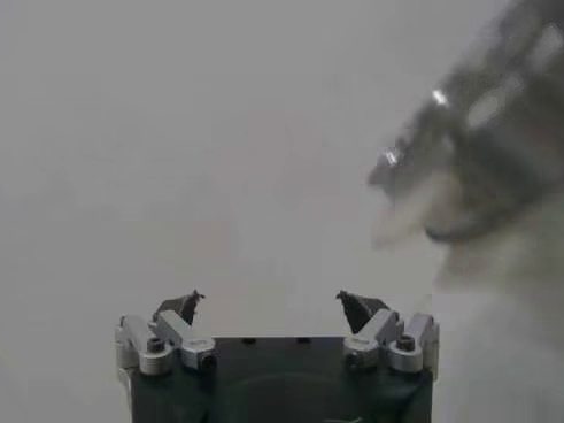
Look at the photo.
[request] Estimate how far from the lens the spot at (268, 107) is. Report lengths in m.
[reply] 0.471 m
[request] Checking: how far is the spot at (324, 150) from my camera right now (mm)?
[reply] 456 mm
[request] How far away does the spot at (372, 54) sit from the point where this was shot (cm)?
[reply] 46.0 cm
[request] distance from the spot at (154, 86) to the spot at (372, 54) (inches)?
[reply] 11.1 in
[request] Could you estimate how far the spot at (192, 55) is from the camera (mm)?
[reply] 490 mm
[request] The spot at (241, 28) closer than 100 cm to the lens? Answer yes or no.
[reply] yes
